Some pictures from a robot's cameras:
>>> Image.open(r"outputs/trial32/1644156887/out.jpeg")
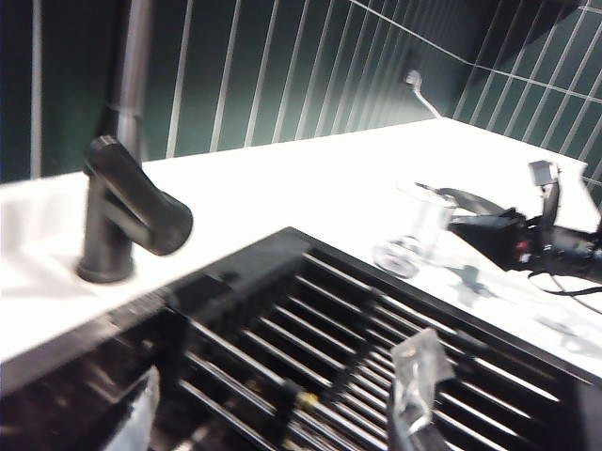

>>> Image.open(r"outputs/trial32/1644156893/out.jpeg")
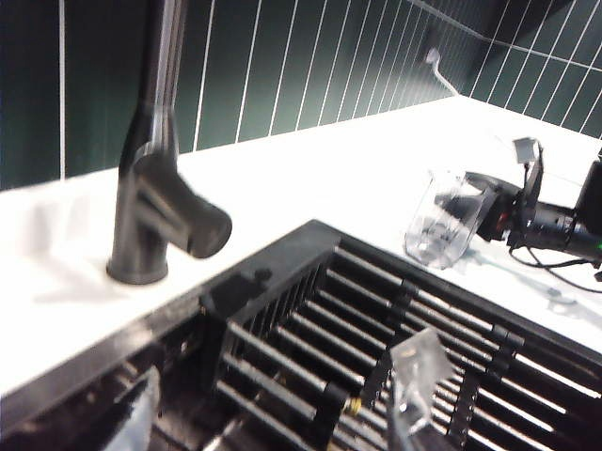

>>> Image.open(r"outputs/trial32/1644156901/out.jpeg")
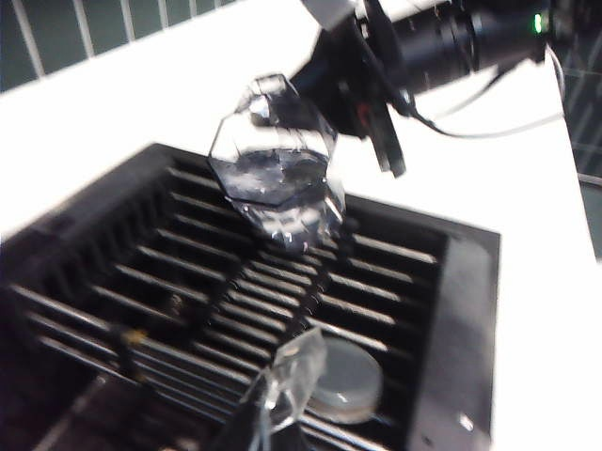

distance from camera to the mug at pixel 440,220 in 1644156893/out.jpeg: 50 cm
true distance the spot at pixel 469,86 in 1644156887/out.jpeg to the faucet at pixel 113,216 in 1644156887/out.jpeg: 186 cm
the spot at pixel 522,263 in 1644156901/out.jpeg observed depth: 38 cm
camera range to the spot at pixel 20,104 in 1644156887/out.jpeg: 33 cm
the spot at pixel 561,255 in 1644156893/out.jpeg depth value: 55 cm
